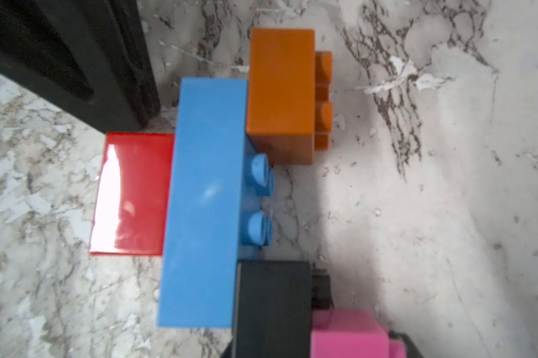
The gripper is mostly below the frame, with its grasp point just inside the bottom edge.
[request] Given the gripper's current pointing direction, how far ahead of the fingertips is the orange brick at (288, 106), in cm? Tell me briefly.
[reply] The orange brick at (288, 106) is 1.9 cm ahead.
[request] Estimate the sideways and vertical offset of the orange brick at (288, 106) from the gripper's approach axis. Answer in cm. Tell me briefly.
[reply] Go 0.7 cm to the left and 7.0 cm up.
